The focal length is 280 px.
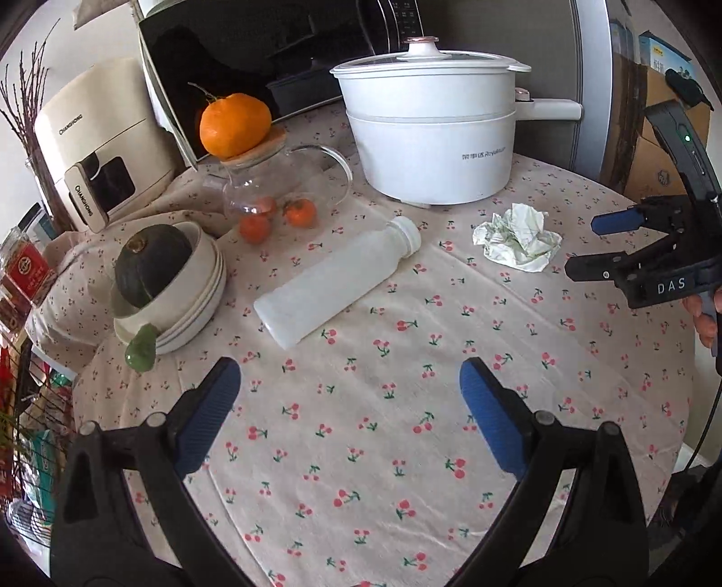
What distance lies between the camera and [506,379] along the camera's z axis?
0.574 feet

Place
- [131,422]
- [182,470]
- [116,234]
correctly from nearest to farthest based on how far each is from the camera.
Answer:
[182,470], [131,422], [116,234]

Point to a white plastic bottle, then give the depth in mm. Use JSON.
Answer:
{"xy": [334, 285], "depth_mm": 229}

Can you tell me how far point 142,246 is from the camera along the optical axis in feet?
0.753

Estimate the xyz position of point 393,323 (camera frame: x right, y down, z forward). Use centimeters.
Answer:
(3.7, 3.4, 23.2)

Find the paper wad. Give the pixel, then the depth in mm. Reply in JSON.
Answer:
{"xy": [517, 244], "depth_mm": 221}

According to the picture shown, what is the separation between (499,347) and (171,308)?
29.0 centimetres

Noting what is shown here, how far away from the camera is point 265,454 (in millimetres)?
175

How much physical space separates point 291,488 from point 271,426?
5.3 cm

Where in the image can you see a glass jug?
[271, 190]

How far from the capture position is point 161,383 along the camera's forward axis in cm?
23.5

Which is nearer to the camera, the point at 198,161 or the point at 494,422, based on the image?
the point at 494,422

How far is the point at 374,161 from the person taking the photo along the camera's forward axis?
308 mm

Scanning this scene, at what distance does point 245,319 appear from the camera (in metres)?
0.270

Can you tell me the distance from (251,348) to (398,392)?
0.460 feet

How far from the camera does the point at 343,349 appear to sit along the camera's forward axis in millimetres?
226

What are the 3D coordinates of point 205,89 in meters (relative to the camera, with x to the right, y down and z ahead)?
(-0.185, -0.252, 0.258)

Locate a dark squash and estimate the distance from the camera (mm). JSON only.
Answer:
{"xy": [149, 262], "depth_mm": 225}

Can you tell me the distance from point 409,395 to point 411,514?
0.291 ft

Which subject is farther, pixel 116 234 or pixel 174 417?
pixel 116 234

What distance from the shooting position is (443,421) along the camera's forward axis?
0.168 meters
